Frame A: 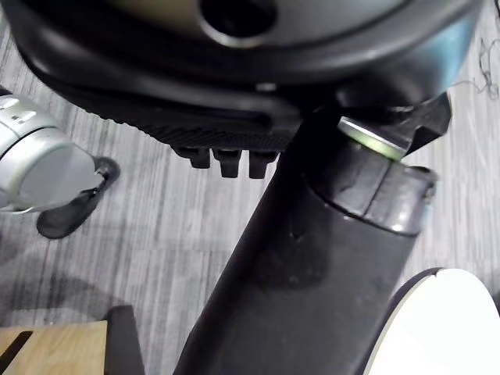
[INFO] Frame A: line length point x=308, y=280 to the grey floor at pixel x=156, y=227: 0.612 m
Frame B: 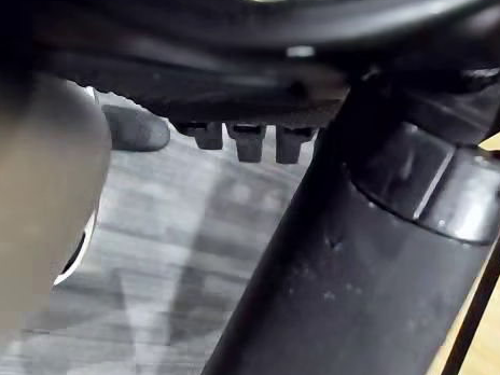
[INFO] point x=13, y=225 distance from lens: 0.102 m
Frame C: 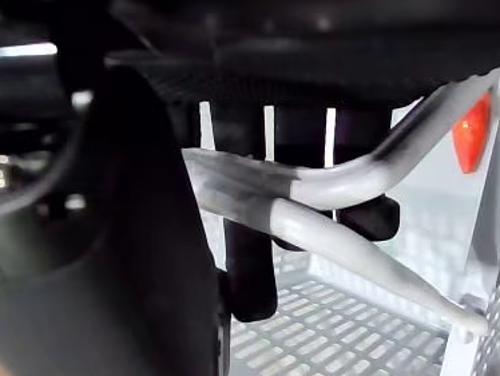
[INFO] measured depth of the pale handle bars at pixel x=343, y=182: 0.086 m
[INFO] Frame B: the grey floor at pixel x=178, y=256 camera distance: 0.670 m
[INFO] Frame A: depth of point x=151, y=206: 0.596 m
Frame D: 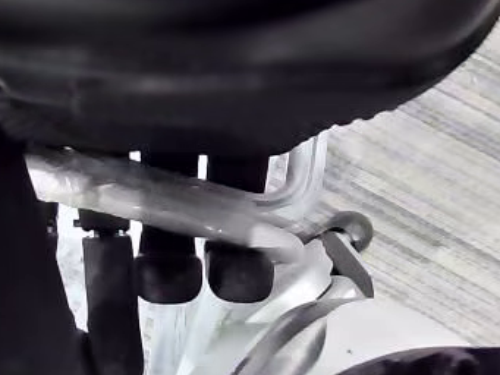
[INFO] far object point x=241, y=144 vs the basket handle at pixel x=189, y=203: the basket handle at pixel x=189, y=203
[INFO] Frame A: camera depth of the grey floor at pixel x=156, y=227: 0.598 m
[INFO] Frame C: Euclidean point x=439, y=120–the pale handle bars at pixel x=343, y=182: 0.025 m
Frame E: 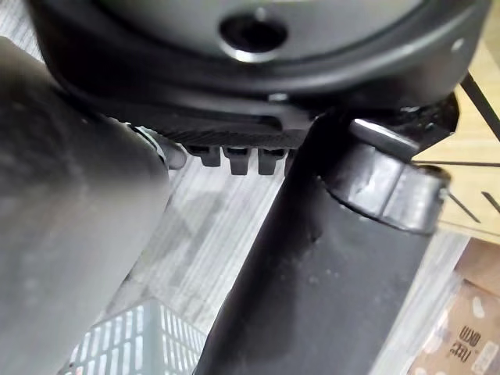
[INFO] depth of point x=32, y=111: 0.068 m
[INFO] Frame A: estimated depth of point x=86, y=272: 0.548 m
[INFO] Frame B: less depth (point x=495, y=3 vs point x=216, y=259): point x=495, y=3
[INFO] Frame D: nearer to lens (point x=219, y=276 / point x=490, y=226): point x=219, y=276
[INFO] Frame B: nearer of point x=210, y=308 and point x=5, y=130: point x=5, y=130
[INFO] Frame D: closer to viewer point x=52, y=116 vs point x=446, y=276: point x=52, y=116
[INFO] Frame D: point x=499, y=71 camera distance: 0.604 m
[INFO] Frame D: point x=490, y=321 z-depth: 0.613 m
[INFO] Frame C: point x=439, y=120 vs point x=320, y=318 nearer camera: point x=439, y=120
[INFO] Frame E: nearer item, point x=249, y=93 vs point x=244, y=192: point x=249, y=93
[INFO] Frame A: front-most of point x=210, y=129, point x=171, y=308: point x=210, y=129
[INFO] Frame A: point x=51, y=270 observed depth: 0.528 m
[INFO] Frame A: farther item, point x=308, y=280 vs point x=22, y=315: point x=22, y=315
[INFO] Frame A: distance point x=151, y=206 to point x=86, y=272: 0.205 m
